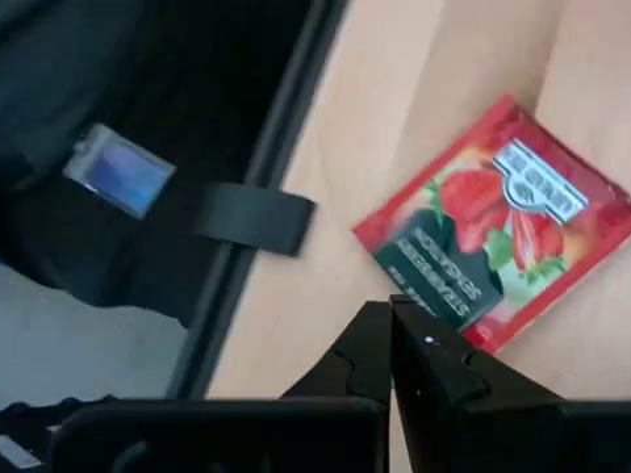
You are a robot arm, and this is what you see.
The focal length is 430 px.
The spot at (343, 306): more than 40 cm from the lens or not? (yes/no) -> No.
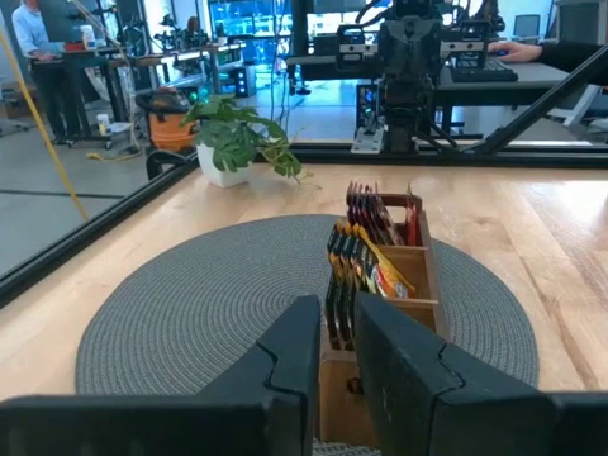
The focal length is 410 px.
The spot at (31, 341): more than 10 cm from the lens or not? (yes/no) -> Yes.
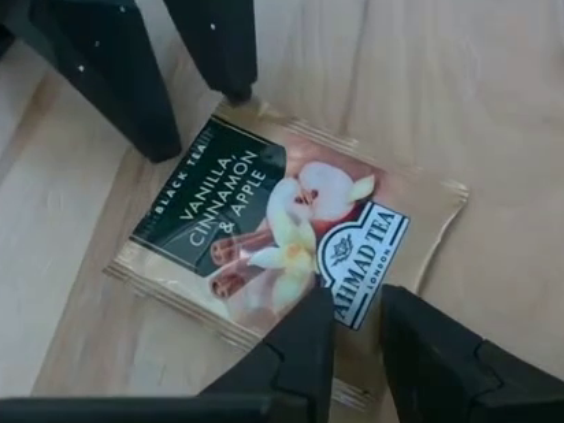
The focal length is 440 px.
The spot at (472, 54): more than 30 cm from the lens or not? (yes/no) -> No.
